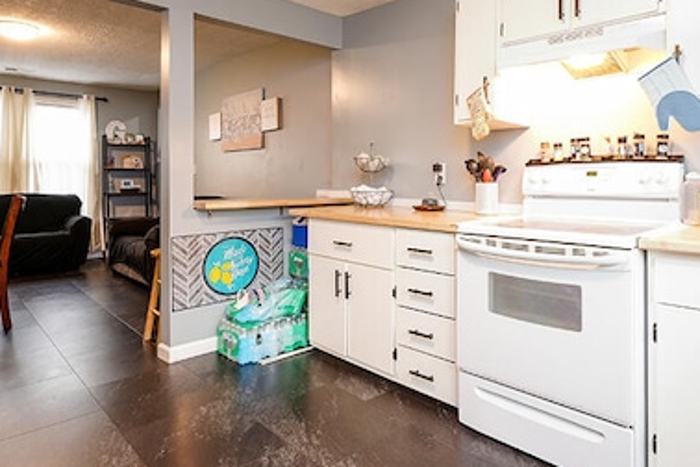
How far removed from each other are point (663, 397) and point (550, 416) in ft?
1.40

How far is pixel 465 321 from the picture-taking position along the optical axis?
2.05 metres

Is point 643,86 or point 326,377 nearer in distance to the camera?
point 643,86

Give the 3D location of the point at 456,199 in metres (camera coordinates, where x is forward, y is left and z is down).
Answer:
(2.95, -0.71, -0.23)

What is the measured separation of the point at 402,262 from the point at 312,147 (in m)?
2.14

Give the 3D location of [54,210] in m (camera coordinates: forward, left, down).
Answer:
(6.31, 3.50, -0.35)

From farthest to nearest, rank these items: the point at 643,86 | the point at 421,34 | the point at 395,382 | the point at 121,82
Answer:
the point at 121,82 > the point at 421,34 > the point at 395,382 > the point at 643,86

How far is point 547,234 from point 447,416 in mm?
1037

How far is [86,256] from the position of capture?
6304 millimetres

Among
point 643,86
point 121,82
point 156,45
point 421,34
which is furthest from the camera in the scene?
point 121,82

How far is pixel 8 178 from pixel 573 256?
7060mm

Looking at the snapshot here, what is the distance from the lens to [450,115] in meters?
2.92

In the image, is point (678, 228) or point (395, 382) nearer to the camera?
point (678, 228)

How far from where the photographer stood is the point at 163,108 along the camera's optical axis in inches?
117

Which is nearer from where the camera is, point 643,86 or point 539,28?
point 643,86

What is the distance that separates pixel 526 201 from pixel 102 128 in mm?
6615

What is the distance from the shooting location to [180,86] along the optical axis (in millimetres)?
2980

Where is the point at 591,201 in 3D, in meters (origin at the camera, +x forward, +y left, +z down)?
(2.07, -1.17, -0.16)

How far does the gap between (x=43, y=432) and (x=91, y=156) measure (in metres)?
5.47

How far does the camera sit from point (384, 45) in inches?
131

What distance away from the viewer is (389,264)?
2.45 m

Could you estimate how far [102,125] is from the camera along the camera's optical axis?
711cm

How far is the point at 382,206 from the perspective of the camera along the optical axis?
3.36m
